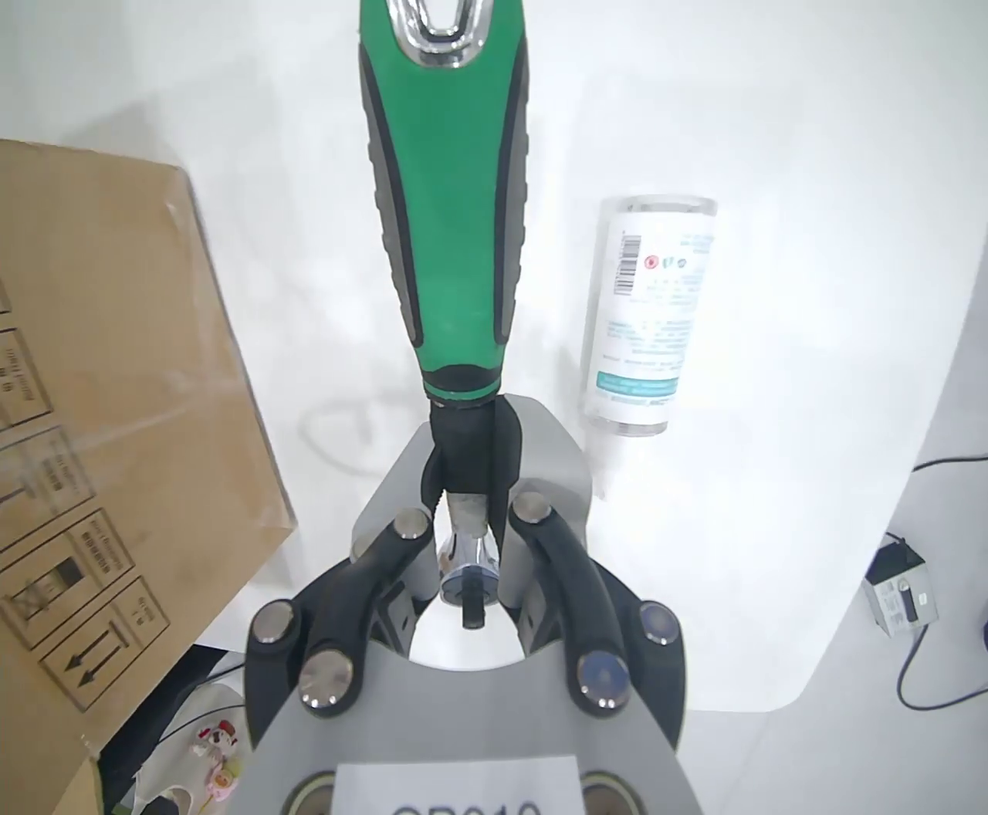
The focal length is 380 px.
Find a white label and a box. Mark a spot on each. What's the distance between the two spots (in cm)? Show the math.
White label: at (649, 316), depth ≈ 14.5 cm
Box: at (116, 386), depth ≈ 16.4 cm
Offset across the image ≈ 23.2 cm
Depth offset = 16.4 - 14.5 = 1.9 cm
Straight-line distance = sqrt(offset across the image^2 + depth offset^2) = sqrt(23.2^2 + 1.9^2) = 23.3 cm
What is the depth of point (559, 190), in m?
0.16
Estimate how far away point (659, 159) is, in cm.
14.9
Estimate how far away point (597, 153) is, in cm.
15.3
